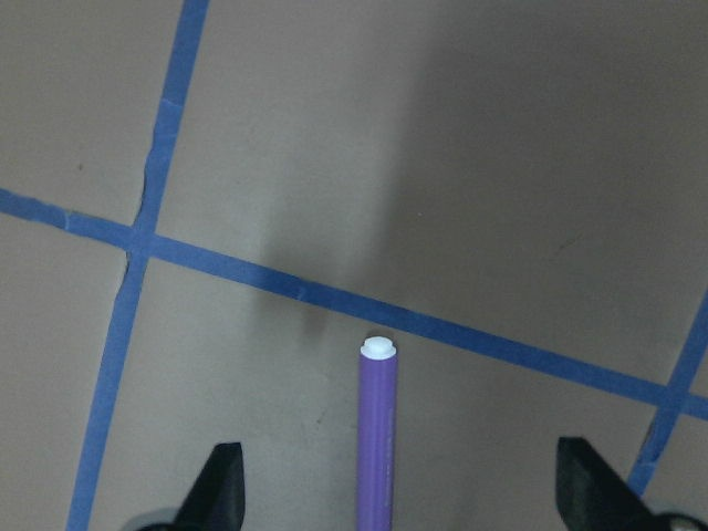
- Measure how far the spot at pixel x=194, y=445 and the spot at pixel x=333, y=231 are from each other.
1: 16.4 cm
2: 5.9 cm
3: 11.7 cm
4: 8.3 cm
- 3
- Could you work out the distance between the spot at pixel x=413, y=293 and the spot at pixel x=691, y=300?
1: 19.9 cm
2: 11.9 cm
3: 33.4 cm
4: 56.1 cm
- 2
- How far away does the spot at pixel x=185, y=175 sit from the point where this was shot?
1: 21.2 cm
2: 43.8 cm
- 1
- Would the spot at pixel x=691, y=300 be more than 9 cm from the camera in this shot?
1: No
2: Yes
- 2
- Can you tell how far the spot at pixel x=413, y=293 is from the camera?
1: 21.9 cm
2: 221.2 cm
3: 102.4 cm
4: 47.4 cm
- 1
- What depth does the camera see the spot at pixel x=313, y=96 at?
1: 43.0 cm
2: 9.9 cm
3: 20.6 cm
- 3
